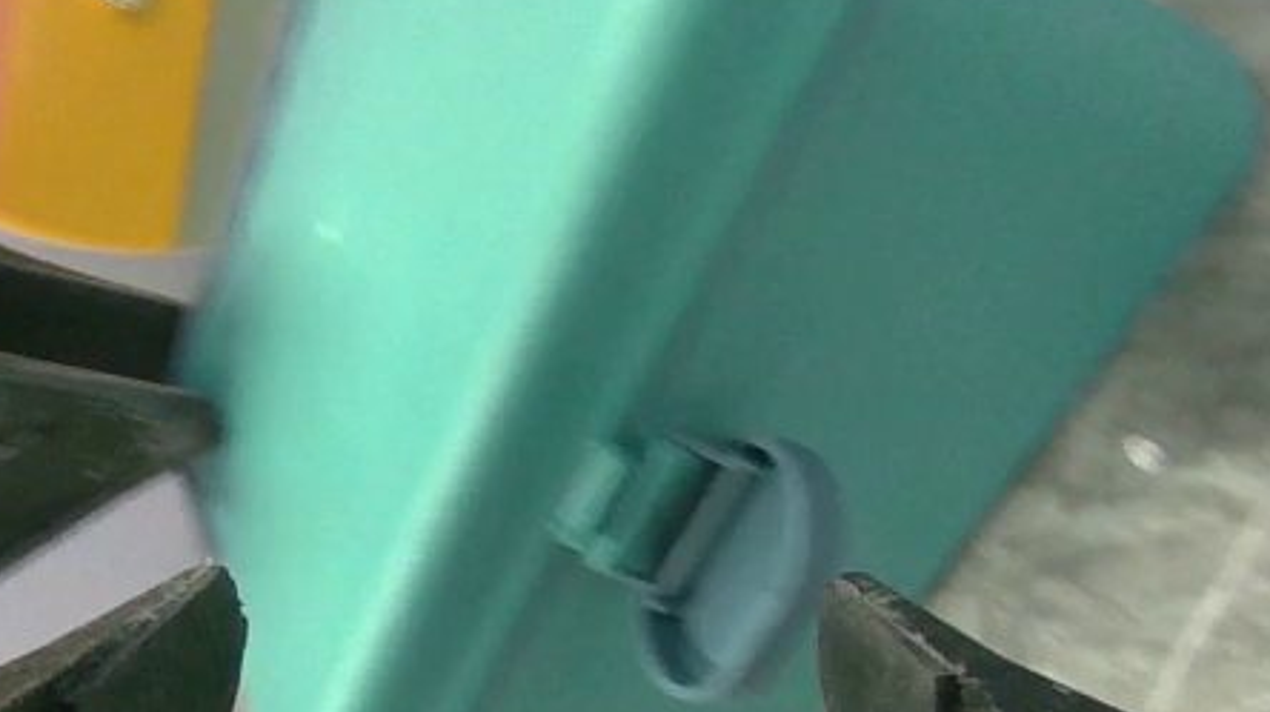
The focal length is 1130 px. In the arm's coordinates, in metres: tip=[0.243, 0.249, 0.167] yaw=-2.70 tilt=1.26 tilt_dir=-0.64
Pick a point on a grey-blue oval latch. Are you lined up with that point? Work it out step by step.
Grey-blue oval latch: pixel (725, 530)
Spot straight below the gripper: (1177, 587)
Error right in the picture ≈ -0.020 m
Error up in the picture ≈ 0.009 m
Picture right, in the arm's axes = (cos(yaw), sin(yaw)) = (cos(-2.70), sin(-2.70)) = (-0.904, -0.427)
Picture up, in the arm's axes = (-sin(yaw), cos(yaw)) = (0.427, -0.904)
Move = error right * picture right + error up * picture up = -0.020 * (-0.904, -0.427) + 0.009 * (0.427, -0.904) = (0.022, 0.000) m
New position = tip + move = (0.243, 0.249) + (0.022, 0.000) = (0.265, 0.249) m
Distance to move = sqrt(0.022^2 + 0.000^2) = 0.022 m
Lined up (within 0.02 m)? 0.022 >= 0.02, so no
